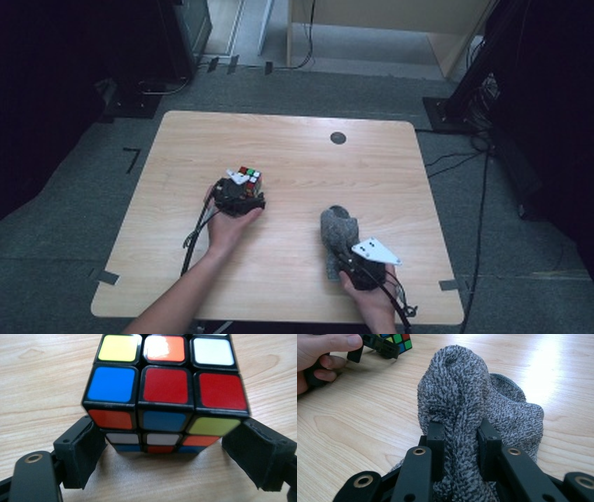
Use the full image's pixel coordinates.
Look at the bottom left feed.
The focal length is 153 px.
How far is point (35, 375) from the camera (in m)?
0.130
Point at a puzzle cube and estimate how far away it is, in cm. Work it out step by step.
Pixel: (164, 393)
Endpoints: (85, 393), (244, 393)
Apparent size = 244 - 85 = 159 px
True size ~ 5.1 cm
Depth = focal length * true size / apparent size = 153 * 5.1 / 159 = 4.9 cm
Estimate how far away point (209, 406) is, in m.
0.047
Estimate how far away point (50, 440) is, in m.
0.104
